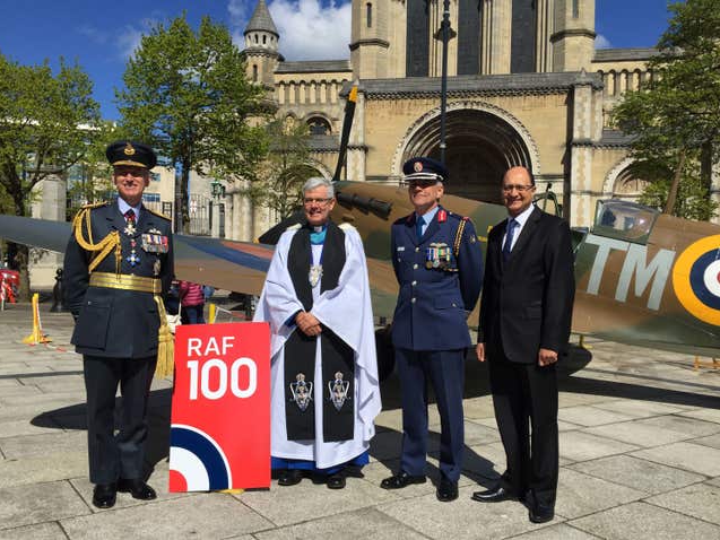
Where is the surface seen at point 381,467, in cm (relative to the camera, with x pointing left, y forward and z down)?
(-18, 487, 164)

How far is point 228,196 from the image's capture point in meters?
42.5

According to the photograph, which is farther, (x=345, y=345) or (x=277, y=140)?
(x=277, y=140)

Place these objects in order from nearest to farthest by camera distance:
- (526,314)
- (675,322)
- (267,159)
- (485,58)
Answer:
(526,314)
(675,322)
(267,159)
(485,58)

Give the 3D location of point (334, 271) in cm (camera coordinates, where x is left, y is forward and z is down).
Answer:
(20, 446, 1)

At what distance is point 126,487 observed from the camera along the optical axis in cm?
411

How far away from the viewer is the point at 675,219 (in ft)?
25.6

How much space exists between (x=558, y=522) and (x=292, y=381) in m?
2.07

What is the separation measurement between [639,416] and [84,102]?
25356mm

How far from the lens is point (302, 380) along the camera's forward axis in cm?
443

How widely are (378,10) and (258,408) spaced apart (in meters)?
48.8

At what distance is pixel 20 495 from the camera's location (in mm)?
4009

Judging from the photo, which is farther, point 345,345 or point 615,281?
point 615,281

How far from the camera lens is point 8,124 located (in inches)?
928

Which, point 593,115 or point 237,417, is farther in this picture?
point 593,115

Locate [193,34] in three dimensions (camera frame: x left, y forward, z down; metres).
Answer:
(7.25, 25.48, -10.27)

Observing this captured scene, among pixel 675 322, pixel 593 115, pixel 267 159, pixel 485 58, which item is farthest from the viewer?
pixel 485 58

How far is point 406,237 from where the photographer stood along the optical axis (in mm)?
4567

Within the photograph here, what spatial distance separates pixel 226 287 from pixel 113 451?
276 centimetres

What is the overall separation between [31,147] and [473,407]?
23.1 metres

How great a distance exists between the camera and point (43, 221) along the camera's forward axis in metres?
8.03

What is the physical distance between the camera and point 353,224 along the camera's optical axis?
32.3 feet

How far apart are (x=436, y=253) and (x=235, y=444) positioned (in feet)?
6.66
